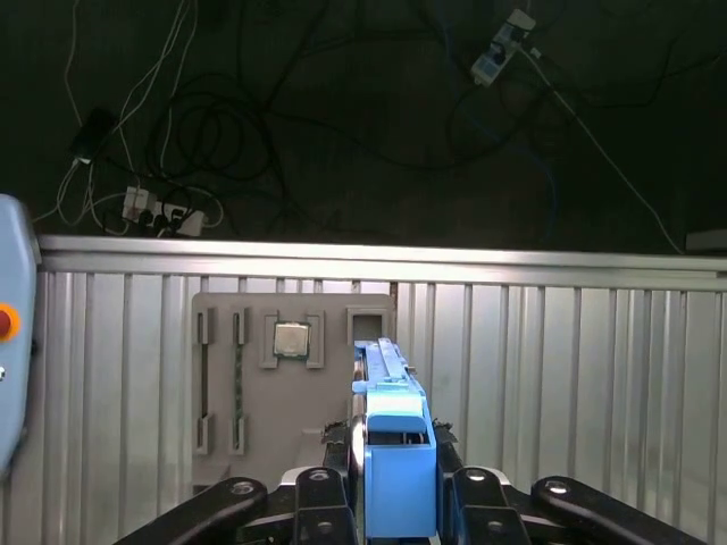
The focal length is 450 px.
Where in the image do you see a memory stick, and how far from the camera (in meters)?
[236,387], 0.444 meters

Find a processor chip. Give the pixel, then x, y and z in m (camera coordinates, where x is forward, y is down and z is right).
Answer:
[292,338], at (0.450, 0.061, -0.071)

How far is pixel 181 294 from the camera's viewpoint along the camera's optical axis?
1.525 ft

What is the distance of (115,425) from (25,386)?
0.296 feet

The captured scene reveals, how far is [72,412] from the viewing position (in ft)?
1.51

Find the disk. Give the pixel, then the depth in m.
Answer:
[398,449], 0.131 m

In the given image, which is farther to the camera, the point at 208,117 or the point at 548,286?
the point at 208,117

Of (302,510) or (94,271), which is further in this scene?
(94,271)

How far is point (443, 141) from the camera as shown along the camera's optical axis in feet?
4.22

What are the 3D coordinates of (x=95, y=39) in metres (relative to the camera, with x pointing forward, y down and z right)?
(1.278, -0.688, -0.769)

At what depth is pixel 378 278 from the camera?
47.3cm

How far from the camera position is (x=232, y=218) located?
1.28 metres

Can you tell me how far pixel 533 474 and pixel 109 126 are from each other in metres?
1.37

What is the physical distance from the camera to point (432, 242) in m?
1.30

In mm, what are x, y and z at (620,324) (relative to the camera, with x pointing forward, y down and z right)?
(481, 50, 278)

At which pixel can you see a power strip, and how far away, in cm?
(500, 51), 126.3 cm

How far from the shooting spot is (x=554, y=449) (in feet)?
1.57

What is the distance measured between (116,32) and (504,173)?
46.80 inches

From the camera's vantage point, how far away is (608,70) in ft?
4.27

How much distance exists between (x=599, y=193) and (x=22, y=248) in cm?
136.6

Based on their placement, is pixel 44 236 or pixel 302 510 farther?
pixel 44 236
